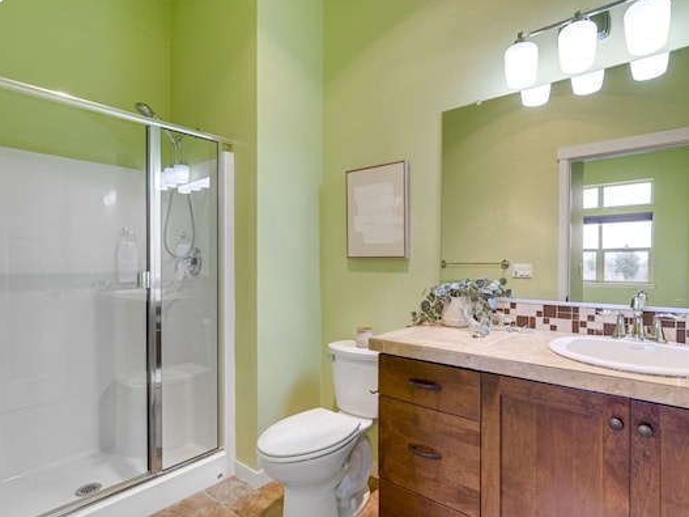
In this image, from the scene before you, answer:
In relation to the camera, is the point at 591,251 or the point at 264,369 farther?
the point at 264,369

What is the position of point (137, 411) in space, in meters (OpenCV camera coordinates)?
(-1.11, 0.83, 2.04)

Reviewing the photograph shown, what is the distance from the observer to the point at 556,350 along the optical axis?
1.10m

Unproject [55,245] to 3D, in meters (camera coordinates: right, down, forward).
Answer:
(-1.57, -0.07, 2.10)

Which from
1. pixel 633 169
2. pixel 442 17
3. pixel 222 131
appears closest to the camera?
pixel 633 169

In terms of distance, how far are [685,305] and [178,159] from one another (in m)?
2.37

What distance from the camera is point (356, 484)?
68.3 inches

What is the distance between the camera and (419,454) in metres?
1.24

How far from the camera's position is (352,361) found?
1.85m

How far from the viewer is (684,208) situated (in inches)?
49.3

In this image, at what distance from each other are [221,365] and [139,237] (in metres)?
0.83

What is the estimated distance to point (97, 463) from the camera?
2059 mm

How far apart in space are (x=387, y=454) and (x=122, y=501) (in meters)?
1.24

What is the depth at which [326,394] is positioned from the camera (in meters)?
2.29

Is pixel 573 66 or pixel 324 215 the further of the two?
pixel 324 215

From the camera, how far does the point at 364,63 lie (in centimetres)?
214

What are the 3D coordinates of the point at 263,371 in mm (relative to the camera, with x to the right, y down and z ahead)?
(-430, 606, 2004)

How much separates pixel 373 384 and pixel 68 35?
2627 mm

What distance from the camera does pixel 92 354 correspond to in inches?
87.2

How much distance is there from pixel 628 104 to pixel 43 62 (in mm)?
2905

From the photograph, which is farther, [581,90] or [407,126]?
[407,126]

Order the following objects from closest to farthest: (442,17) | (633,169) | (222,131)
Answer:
(633,169)
(442,17)
(222,131)

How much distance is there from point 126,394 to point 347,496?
1.34 m
